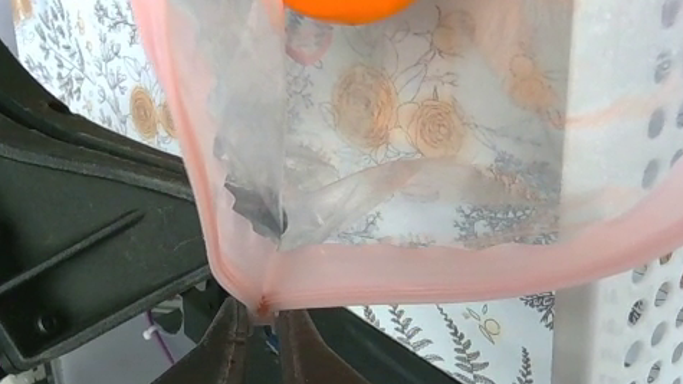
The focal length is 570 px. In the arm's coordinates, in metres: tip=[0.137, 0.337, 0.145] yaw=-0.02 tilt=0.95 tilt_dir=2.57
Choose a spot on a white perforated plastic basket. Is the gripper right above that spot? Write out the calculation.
White perforated plastic basket: pixel (642, 337)
Going straight down, the gripper lands at: (328, 284)
Gap right in the image ≈ 0.068 m
Gap up in the image ≈ -0.002 m
Image right, in the arm's axes = (cos(yaw), sin(yaw)) = (cos(-0.02), sin(-0.02)) = (1.000, -0.020)
Image up, in the arm's axes = (-sin(yaw), cos(yaw)) = (0.020, 1.000)
Move = gap right · image right + gap up · image up = 0.068 · (1.000, -0.020) + (-0.002) · (0.020, 1.000) = (0.068, -0.003) m
Target = tip + move = (0.137, 0.337) + (0.068, -0.003) = (0.205, 0.334) m
Length of the move = √(0.068² + (-0.003)²) = 0.068 m
Lined up (within 0.02 m)? 0.068 ≥ 0.02, so no
